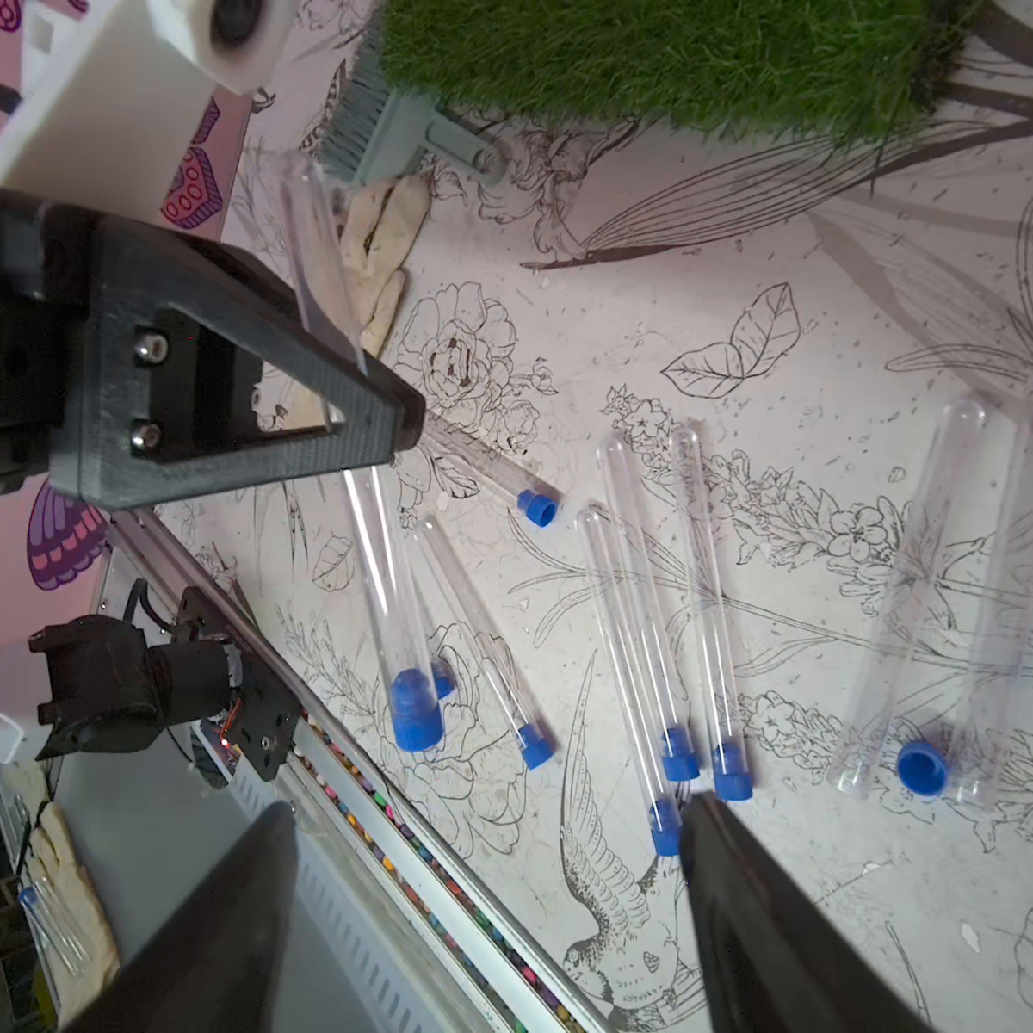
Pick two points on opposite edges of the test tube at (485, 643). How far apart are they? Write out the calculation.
True span ~ 16.1 cm
Edges: (423, 517), (543, 762)
Span in pixels = sqrt((543 - 423)**2 + (762 - 517)**2) = 273 px
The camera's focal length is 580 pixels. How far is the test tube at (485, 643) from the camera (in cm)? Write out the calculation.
Depth = focal length * true span / span in pixels = 580 * 16.1 / 273 = 34.2 cm
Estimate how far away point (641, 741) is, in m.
0.294
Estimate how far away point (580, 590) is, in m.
0.321
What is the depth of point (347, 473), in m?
0.164
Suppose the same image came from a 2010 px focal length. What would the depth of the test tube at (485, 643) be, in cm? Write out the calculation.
Depth = focal length * true span / span in pixels = 2010 * 16.1 / 273 = 118.5 cm
